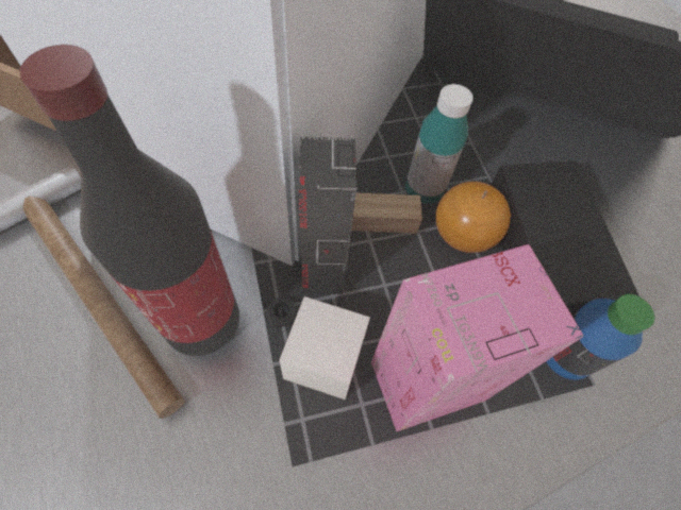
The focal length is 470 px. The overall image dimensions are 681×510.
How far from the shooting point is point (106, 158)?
0.235 meters

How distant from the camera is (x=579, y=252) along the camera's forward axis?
0.456 metres

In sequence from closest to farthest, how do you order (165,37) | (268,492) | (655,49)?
(165,37)
(268,492)
(655,49)

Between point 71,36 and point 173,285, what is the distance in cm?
20.0

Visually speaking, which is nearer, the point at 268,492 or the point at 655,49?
the point at 268,492

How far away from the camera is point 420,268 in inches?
19.80

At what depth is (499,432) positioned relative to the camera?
42.7 cm

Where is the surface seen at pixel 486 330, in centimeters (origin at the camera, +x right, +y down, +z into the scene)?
(8.7, 4.5, 27.6)

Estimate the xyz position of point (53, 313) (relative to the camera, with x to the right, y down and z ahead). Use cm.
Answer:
(-28.3, 5.8, 46.0)

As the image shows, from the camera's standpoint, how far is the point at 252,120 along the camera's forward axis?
0.326m

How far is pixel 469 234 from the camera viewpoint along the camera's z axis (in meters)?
0.466

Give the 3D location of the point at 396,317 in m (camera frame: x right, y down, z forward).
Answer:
(0.039, 0.044, 0.327)

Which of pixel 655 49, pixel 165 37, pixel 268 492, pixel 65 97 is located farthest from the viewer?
pixel 655 49

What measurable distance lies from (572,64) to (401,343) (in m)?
0.386

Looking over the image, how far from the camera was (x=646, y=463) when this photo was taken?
1.250 meters

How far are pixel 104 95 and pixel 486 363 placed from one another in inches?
9.52

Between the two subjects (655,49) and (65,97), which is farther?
(655,49)

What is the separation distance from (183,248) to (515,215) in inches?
13.38

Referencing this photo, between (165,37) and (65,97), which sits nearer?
(65,97)

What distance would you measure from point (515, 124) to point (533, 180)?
156 millimetres

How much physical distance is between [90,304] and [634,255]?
0.580 m

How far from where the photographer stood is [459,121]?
44.5cm

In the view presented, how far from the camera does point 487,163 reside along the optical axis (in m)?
0.584
